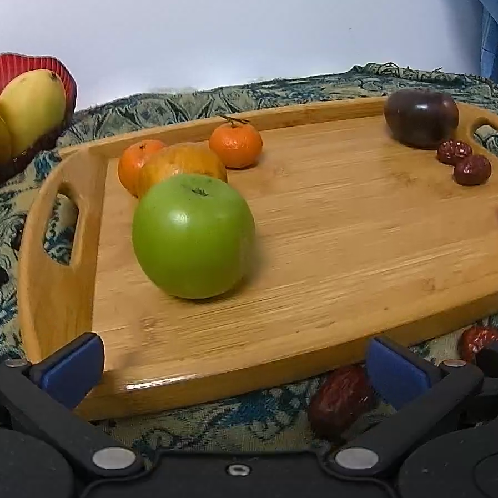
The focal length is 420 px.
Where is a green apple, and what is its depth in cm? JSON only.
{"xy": [191, 225], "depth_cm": 18.1}
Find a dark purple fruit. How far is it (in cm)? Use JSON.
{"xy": [420, 117], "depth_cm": 30.3}
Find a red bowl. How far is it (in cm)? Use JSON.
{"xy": [4, 67], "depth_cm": 47.8}
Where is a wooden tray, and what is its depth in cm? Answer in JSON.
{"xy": [371, 240], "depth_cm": 23.5}
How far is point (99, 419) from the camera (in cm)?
16.5
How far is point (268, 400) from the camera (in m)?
0.171
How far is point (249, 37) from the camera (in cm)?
63.7
